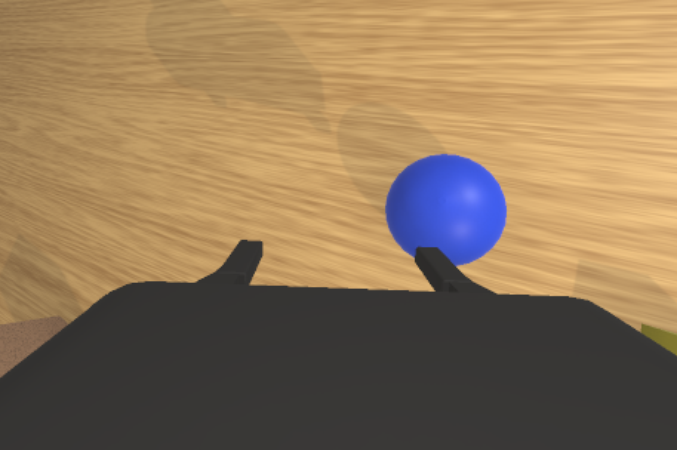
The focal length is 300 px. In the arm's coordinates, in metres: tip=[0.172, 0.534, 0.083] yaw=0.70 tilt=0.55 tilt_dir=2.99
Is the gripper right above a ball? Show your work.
Ball: at (446, 207)
Going straight down, the gripper lands at: (380, 254)
Gap right in the picture ≈ 0.045 m
Gap up in the picture ≈ 0.024 m
Picture right, in the arm's axes = (cos(yaw), sin(yaw)) = (cos(0.70), sin(0.70)) = (0.765, 0.644)
Picture up, in the arm's axes = (-sin(yaw), cos(yaw)) = (-0.644, 0.765)
Move = gap right × picture right + gap up × picture up = 0.045 × (0.765, 0.644) + 0.024 × (-0.644, 0.765) = (0.019, 0.047) m
Goal = tip + move = (0.172, 0.534) + (0.019, 0.047) = (0.191, 0.581) m
Length of the move = √(0.019² + 0.047²) = 0.051 m
Lined up (within 0.02 m)? 0.051 ≥ 0.02, so no
